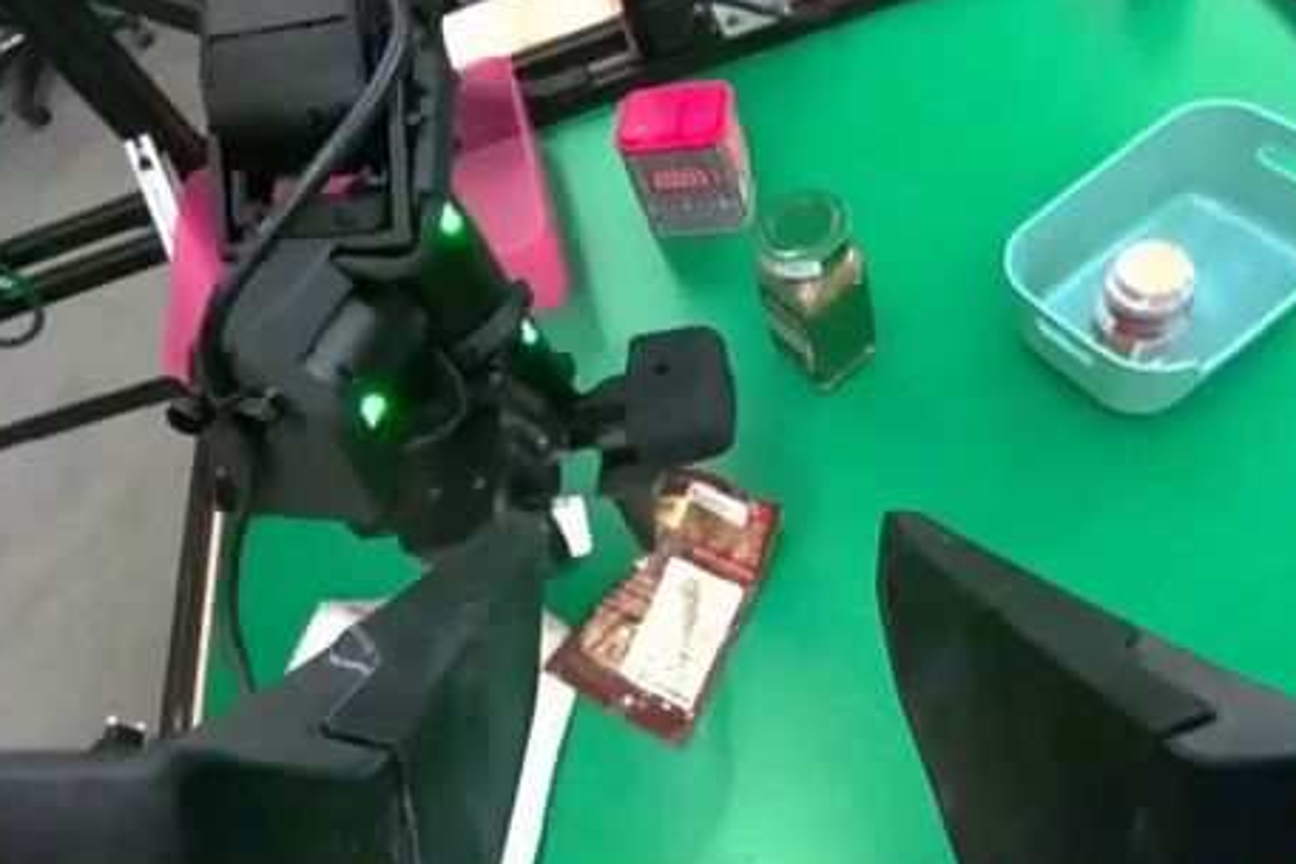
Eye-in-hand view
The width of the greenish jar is 5.1 cm.
